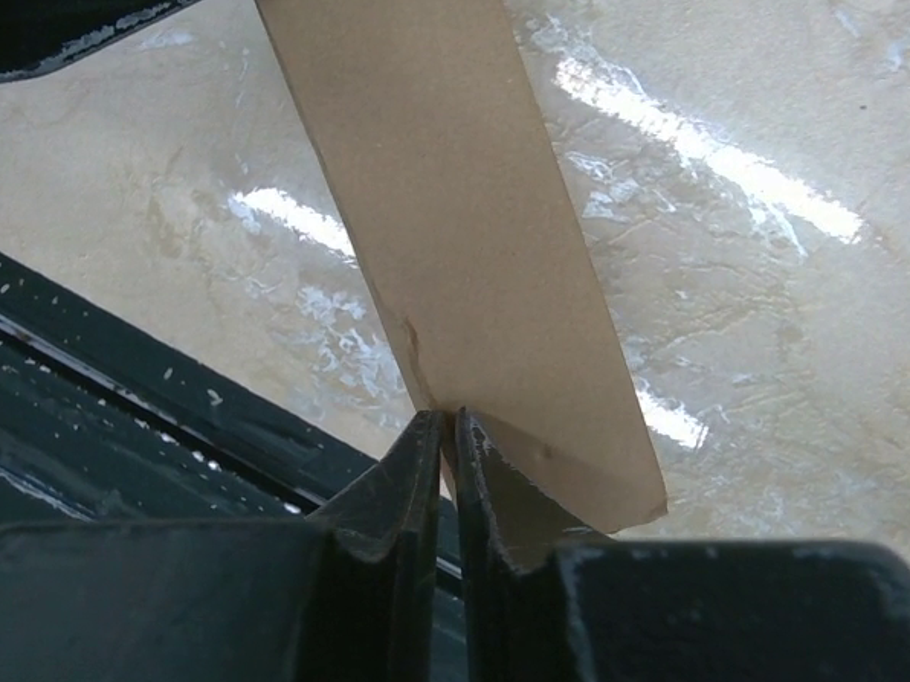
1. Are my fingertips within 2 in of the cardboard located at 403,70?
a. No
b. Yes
a
